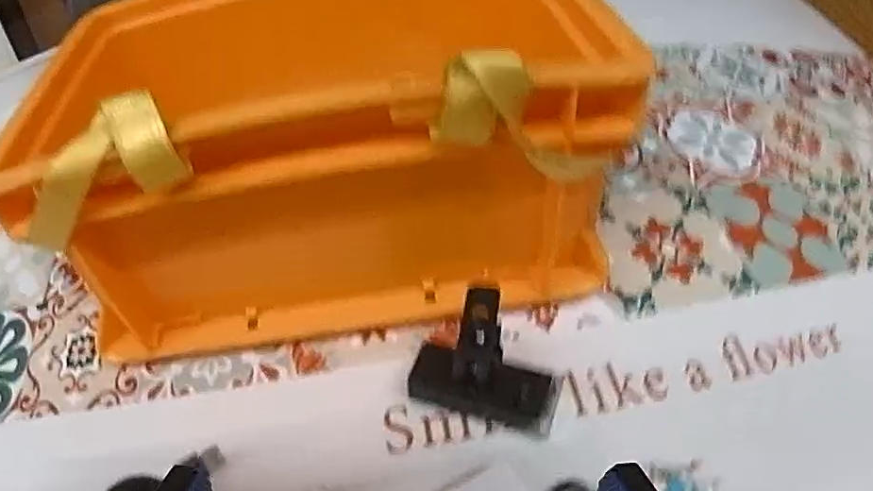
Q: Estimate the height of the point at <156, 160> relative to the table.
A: 14.1 cm
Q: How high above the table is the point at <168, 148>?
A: 14.4 cm
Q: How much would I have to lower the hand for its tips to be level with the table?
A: 13.1 cm
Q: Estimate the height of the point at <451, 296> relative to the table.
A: 1.7 cm
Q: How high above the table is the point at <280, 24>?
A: 10.6 cm
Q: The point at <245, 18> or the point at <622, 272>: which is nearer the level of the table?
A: the point at <622, 272>
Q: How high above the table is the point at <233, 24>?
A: 11.3 cm
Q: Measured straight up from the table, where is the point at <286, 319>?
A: 1.7 cm
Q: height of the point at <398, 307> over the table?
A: 1.6 cm
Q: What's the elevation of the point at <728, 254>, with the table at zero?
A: 0.0 cm
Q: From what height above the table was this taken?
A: 25.7 cm
